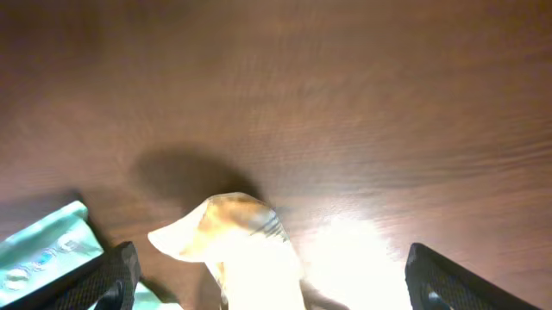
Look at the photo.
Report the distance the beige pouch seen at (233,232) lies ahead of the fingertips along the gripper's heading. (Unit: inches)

Approx. 2.5 inches.

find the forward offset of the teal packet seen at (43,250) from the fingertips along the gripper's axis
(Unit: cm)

Approx. 6.1 centimetres.

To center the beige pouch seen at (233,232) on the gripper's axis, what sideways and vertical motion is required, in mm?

Left: 25 millimetres, down: 43 millimetres.

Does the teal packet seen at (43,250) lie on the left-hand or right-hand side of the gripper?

Left.

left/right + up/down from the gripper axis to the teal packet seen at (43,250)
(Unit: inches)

Left: 5.7 inches, down: 2.2 inches.

